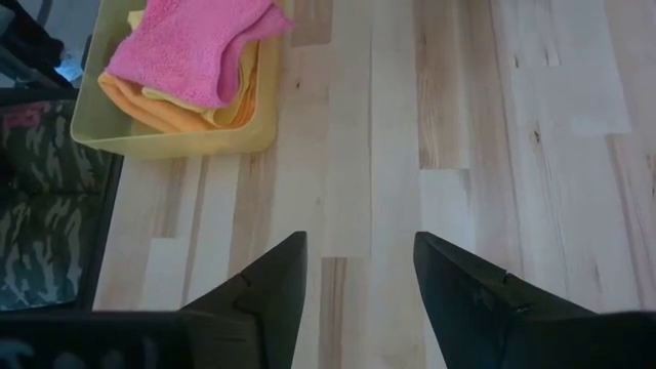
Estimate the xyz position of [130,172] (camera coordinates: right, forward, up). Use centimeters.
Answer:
(-21.8, 36.1, 1.6)

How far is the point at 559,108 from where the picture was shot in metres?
0.294

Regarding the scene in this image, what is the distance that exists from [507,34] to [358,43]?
0.147 m

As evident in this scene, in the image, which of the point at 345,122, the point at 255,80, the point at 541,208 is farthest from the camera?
the point at 345,122

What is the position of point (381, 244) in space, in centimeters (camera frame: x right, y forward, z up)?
(4.5, 29.0, -5.0)

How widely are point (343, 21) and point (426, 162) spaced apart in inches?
7.33

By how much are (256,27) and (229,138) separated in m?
0.098

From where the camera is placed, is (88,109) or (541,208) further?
(88,109)

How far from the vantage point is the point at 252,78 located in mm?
306

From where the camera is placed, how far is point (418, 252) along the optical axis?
0.335ft

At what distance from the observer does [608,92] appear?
0.289 m

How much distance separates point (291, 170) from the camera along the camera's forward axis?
326 millimetres

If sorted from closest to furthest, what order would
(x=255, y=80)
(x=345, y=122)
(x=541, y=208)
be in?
(x=541, y=208)
(x=255, y=80)
(x=345, y=122)

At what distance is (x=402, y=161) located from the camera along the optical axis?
0.308m

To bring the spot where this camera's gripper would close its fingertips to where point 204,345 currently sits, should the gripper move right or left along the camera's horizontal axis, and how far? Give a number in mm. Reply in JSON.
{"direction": "left", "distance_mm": 25}

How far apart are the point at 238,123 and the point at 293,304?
26.3 cm

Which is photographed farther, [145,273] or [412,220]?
[145,273]

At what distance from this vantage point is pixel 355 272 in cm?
28.8

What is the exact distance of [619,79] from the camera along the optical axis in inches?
11.45

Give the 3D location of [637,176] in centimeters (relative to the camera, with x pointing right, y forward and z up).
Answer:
(24.8, 26.7, 0.8)

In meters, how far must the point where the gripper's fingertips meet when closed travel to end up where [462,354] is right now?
0.044

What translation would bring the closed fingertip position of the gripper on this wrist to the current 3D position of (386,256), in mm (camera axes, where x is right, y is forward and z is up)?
(38, 178, -42)

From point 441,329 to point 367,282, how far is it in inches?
7.99

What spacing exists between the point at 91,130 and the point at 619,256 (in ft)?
1.549

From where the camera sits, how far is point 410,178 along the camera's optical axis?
0.302 metres

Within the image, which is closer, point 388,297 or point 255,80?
point 388,297

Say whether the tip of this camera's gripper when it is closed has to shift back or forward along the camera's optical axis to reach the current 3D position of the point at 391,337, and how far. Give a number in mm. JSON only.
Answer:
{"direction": "forward", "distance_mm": 160}
